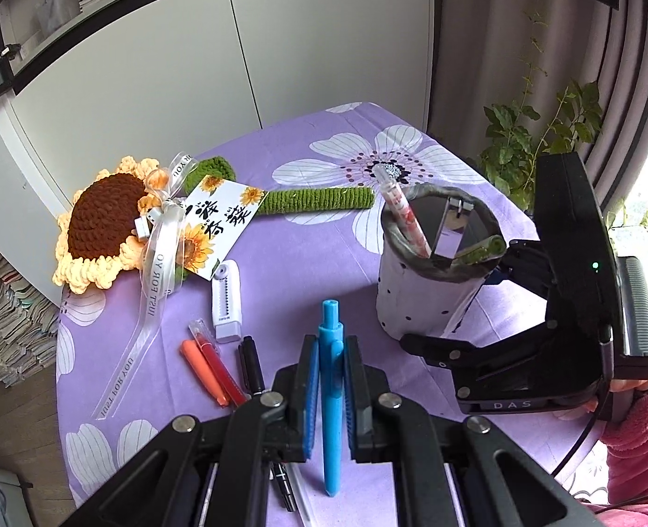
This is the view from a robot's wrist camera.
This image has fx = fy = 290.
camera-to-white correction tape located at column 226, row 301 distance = 9 inches
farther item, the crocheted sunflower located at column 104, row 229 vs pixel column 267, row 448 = the crocheted sunflower located at column 104, row 229
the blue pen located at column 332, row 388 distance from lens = 5 inches
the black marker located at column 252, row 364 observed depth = 8 inches
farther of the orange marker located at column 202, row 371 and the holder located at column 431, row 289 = the orange marker
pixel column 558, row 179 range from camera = 4 inches
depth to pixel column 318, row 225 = 11 inches
